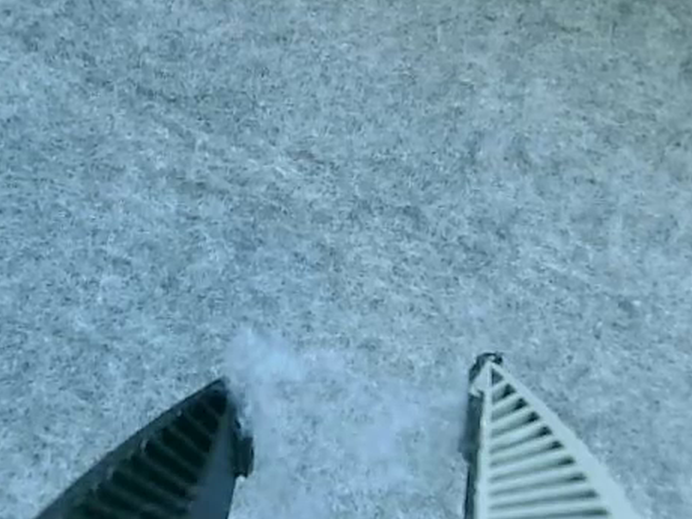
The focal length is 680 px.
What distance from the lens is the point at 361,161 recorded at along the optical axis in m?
0.190

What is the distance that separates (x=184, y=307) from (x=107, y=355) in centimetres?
2.2

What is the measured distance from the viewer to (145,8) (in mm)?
194

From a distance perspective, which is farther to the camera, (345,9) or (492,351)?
(345,9)

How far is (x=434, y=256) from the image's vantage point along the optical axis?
0.606ft

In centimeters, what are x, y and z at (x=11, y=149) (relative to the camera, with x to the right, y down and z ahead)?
(-9.0, -3.0, 17.8)

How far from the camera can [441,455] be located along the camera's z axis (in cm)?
17.0

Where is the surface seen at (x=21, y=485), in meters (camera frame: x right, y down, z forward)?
(-0.076, 0.053, 0.154)

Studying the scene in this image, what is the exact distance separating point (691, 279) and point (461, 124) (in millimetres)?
75

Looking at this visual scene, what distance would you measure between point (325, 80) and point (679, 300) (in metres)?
0.114

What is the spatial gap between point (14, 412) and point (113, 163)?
0.069 meters

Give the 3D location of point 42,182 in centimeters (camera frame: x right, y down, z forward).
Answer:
(-8.1, -2.0, 17.7)

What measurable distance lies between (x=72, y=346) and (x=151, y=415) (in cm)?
2.7

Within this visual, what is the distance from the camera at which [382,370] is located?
6.85 inches

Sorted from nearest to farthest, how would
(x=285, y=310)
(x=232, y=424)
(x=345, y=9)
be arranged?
1. (x=232, y=424)
2. (x=285, y=310)
3. (x=345, y=9)

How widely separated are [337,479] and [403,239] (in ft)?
0.212

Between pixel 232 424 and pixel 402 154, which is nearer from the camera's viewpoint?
pixel 232 424

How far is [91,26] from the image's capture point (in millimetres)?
191

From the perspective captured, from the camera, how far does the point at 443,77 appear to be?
20.1cm

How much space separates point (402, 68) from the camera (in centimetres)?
20.0

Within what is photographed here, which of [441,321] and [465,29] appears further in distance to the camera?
[465,29]

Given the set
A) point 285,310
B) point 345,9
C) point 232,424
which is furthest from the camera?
point 345,9

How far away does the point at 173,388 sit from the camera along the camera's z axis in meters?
0.165
